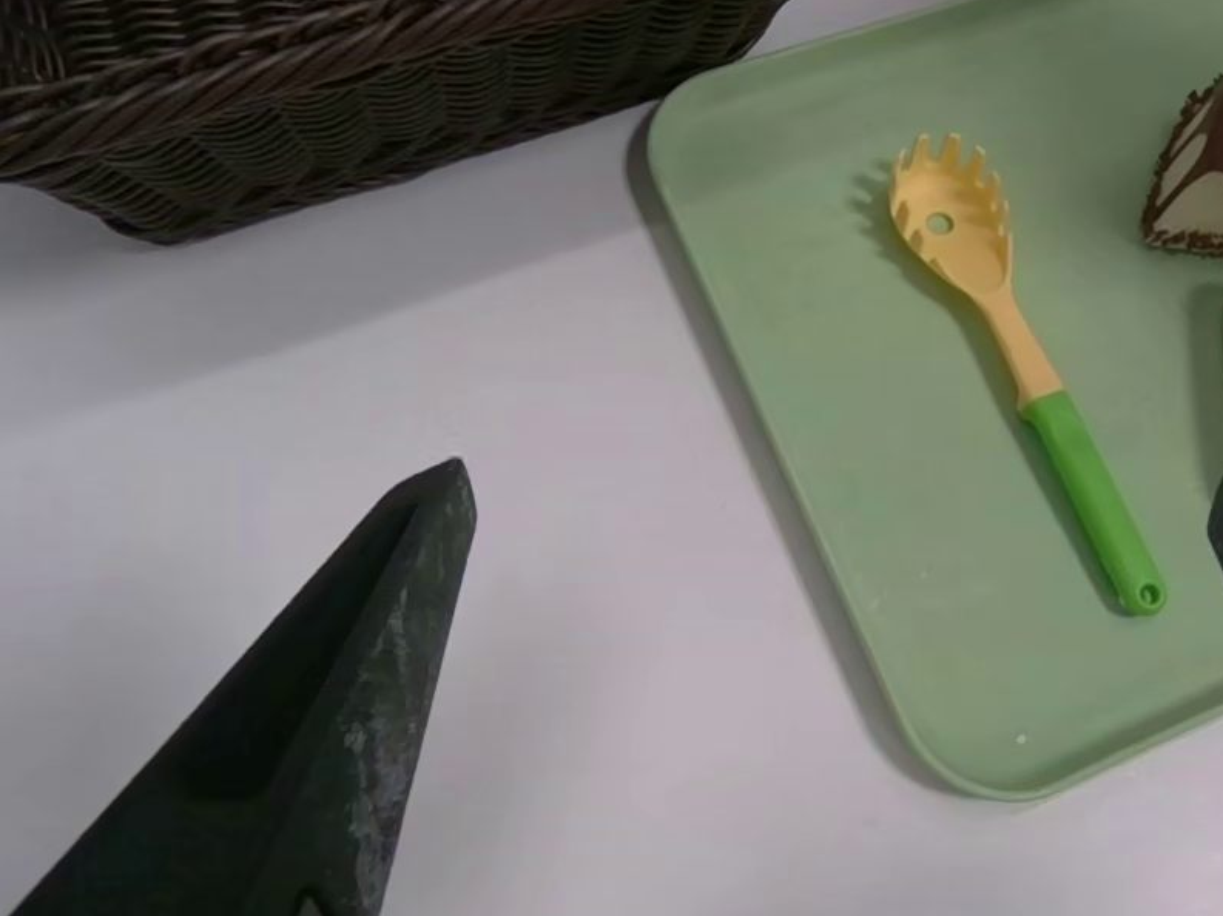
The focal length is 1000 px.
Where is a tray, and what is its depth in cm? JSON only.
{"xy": [1041, 685], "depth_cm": 30.3}
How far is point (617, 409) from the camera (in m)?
0.323
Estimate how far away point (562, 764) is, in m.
0.289
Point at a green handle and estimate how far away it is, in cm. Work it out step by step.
Location: (1123, 554)
Edges: (1042, 397), (1155, 613)
Size in pixels = sqrt((1155 - 1042)^2 + (613 - 397)^2) = 244 px
Physical size: about 7.6 cm
Distance from the camera = focal length * physical size / size in pixels = 1000 * 7.6 / 244 = 31.1 cm
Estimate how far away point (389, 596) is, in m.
0.097
